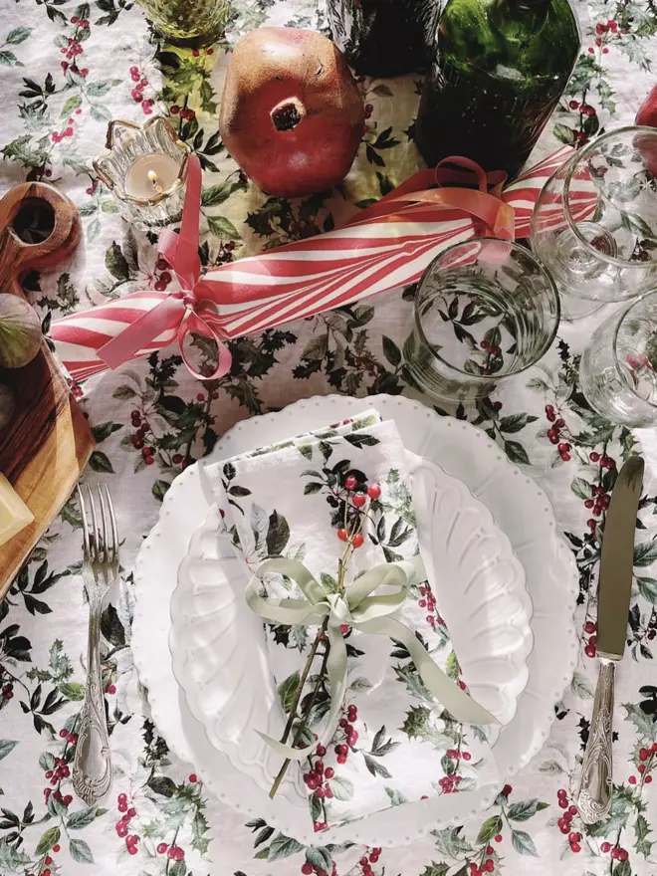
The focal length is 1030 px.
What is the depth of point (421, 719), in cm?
60.3
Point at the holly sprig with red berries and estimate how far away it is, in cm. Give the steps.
Location: (352, 541)
Edge pixels: (272, 797), (361, 475)
Size in pixels = √((361 − 272)² + (797 − 475)²) = 334 px
Physical size ≈ 20.2 cm
Distance = focal length × physical size ÷ size in pixels = 1030 × 20.2 ÷ 334 = 62.3 cm
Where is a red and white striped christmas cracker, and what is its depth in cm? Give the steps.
Location: (290, 274)
Edge pixels: (59, 345), (564, 158)
Size in pixels = √((564 − 59)² + (345 − 158)²) = 539 px
Physical size ≈ 34.1 cm
Distance = focal length × physical size ÷ size in pixels = 1030 × 34.1 ÷ 539 = 65.2 cm
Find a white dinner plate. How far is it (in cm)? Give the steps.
Location: (483, 483)
Edge pixels: (132, 630), (574, 566)
Size in pixels = √((574 − 132)² + (630 − 566)²) = 447 px
Physical size ≈ 28.2 cm
Distance = focal length × physical size ÷ size in pixels = 1030 × 28.2 ÷ 447 = 65.0 cm
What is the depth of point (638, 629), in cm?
68.3
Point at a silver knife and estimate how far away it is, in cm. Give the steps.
Location: (610, 638)
Edge pixels: (592, 823), (631, 456)
Size in pixels = √((631 − 592)² + (823 − 456)²) = 369 px
Physical size ≈ 23.9 cm
Distance = focal length × physical size ÷ size in pixels = 1030 × 23.9 ÷ 369 = 66.7 cm
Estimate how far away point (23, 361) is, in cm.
66.7
